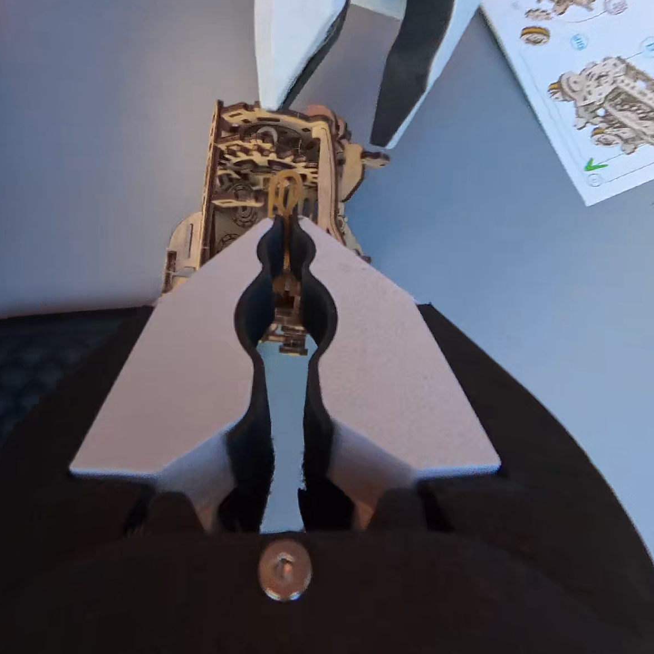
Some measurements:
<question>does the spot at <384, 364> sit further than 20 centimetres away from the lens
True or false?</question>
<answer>False.</answer>
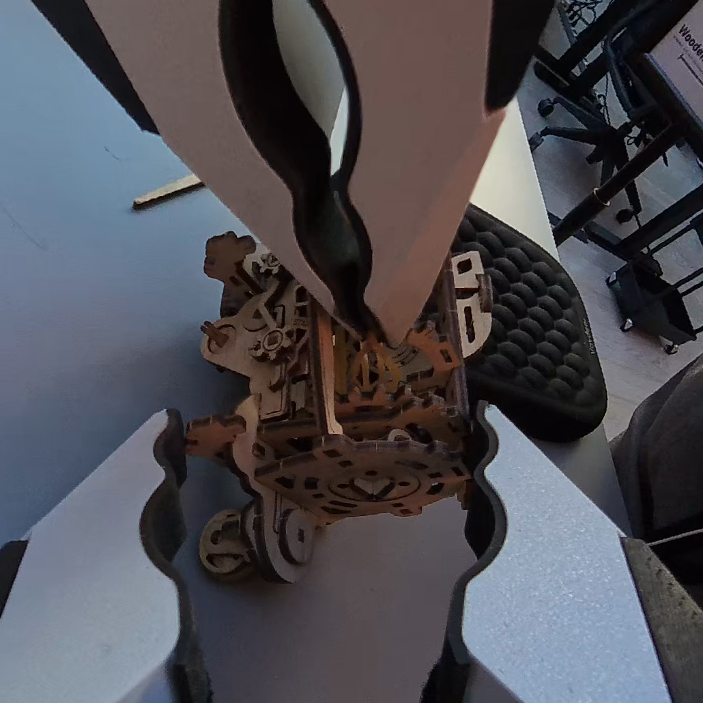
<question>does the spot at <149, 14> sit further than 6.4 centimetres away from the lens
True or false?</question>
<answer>True.</answer>
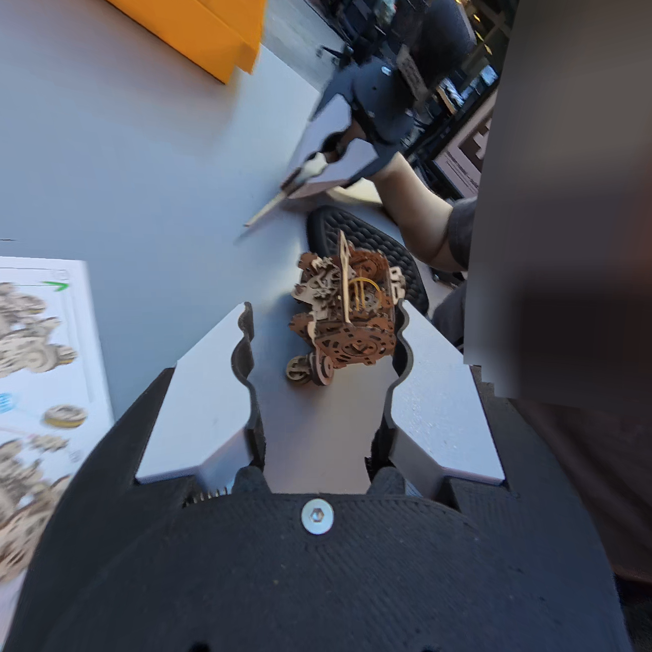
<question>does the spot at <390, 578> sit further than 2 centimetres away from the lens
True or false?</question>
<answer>True.</answer>
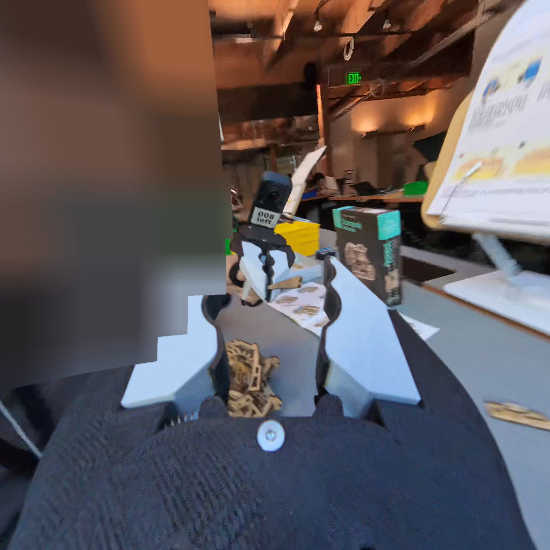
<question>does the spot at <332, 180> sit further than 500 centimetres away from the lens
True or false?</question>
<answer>False.</answer>
